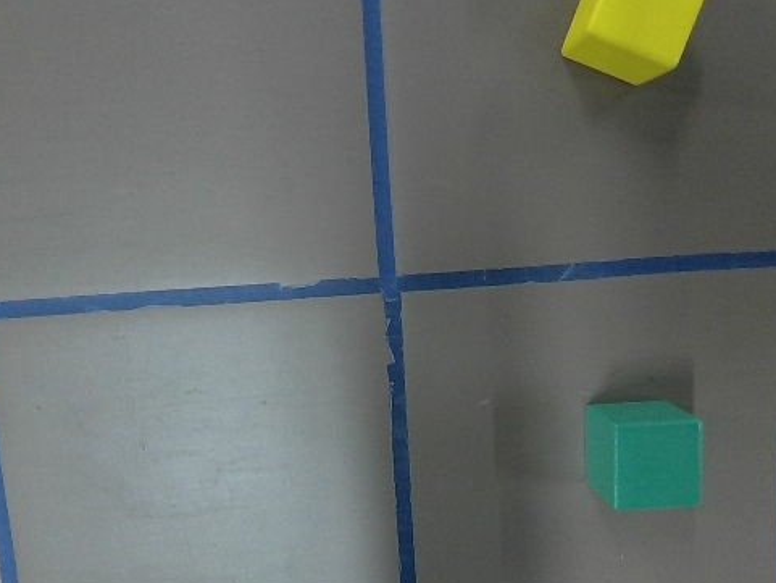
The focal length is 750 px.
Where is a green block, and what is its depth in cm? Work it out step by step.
Pixel: (642, 454)
Opposite edges: (584, 456), (702, 456)
Apparent span = 702 - 584 = 118 px
Real span: about 6.5 cm
Depth = focal length * real span / apparent span = 750 * 6.5 / 118 = 41.3 cm
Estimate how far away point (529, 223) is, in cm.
42.7
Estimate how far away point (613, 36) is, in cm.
36.9
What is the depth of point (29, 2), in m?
0.40
